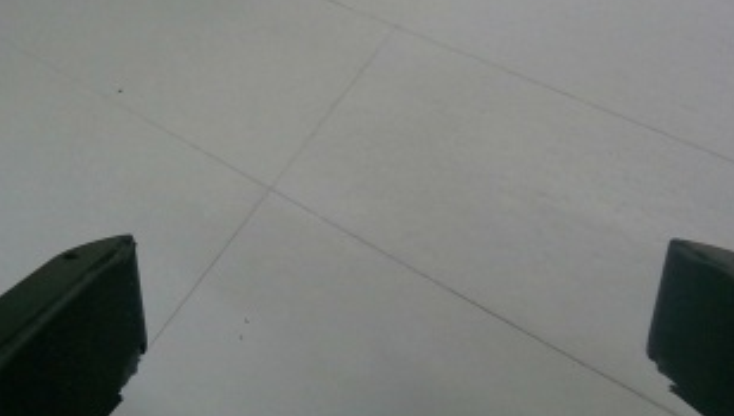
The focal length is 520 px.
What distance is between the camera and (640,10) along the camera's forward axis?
0.22m

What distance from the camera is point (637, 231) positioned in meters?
0.18

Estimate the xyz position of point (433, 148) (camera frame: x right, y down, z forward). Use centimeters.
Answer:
(2.5, -2.3, 20.2)

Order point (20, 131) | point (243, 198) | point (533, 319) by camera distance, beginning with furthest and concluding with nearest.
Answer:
point (20, 131)
point (243, 198)
point (533, 319)

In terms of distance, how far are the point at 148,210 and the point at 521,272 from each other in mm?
141

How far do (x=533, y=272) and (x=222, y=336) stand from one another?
0.357 feet

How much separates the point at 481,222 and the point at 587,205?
0.126 feet

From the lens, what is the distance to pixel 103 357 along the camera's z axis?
0.244 feet

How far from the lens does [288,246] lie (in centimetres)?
18.7

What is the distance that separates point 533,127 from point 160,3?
0.600ft

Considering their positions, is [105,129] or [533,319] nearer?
[533,319]

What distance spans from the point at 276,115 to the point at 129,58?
8.0 cm

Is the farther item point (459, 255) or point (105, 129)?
point (105, 129)

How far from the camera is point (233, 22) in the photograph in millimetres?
239

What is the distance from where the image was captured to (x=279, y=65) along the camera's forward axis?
0.23 meters

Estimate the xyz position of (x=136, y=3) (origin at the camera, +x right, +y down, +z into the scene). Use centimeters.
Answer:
(-11.2, -9.9, 24.9)

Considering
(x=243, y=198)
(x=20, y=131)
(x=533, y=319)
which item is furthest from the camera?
(x=20, y=131)

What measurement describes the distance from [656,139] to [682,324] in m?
0.13

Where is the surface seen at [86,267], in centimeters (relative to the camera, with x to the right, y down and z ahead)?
(-4.2, 0.9, 7.4)

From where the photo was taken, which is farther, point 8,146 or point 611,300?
point 8,146

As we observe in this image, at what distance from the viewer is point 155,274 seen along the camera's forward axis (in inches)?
7.32

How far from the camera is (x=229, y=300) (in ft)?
0.59

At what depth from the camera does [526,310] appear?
17.2 centimetres
